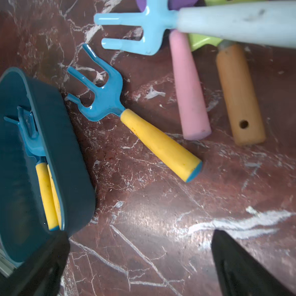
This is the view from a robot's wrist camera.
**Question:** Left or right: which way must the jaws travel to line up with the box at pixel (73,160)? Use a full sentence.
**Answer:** Measured against the claw, the box at pixel (73,160) lies left.

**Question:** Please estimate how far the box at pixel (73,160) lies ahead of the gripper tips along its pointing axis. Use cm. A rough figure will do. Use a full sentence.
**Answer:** The box at pixel (73,160) lies ahead of the gripper tips, along the gripper axis, by 14 centimetres.

